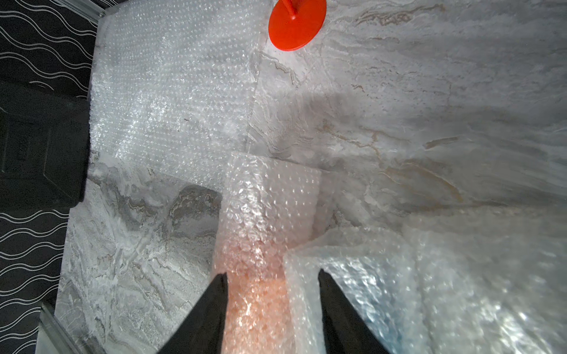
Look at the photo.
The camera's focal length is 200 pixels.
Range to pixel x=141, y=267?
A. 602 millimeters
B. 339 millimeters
B
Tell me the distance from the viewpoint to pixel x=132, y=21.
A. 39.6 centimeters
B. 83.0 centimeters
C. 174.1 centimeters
A
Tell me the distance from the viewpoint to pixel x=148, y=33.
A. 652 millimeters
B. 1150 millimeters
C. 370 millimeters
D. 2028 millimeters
C
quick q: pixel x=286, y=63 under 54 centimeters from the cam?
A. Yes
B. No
A
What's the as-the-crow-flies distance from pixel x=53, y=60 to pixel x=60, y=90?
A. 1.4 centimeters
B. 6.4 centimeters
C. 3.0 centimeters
B
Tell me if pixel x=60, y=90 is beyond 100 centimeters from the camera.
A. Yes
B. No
B
